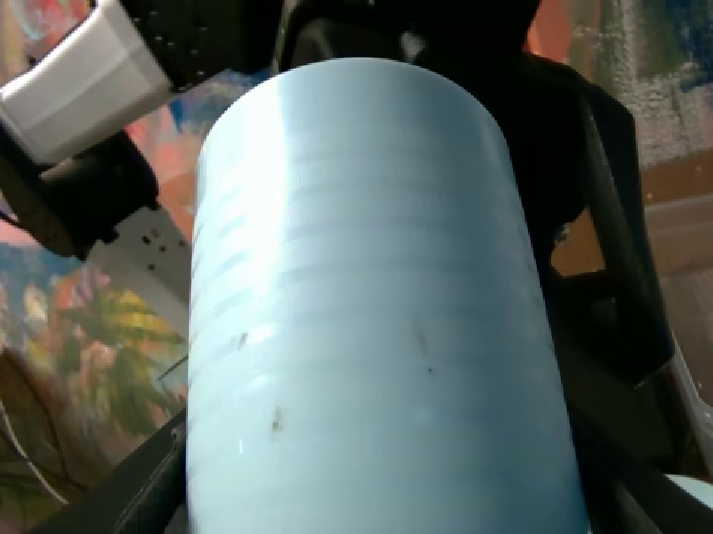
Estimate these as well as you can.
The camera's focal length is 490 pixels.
In this photo, of the spot at 610,57 and the spot at 228,254, the more distant one is the spot at 610,57.
The depth of the spot at 641,500 is 59 mm.
Measured from the camera, the spot at 475,312 is 66 mm away.
As the crow flies, the spot at 475,312 to the spot at 138,138 is 1053 mm.
The picture puts the spot at 153,47 at a depth of 237 mm.
The distance from the camera to the spot at 613,201 is 123 mm.
The distance between the lens and the spot at 138,138 is 985 mm.
The estimated distance from the spot at 610,57 to the spot at 153,47 is 775 mm.
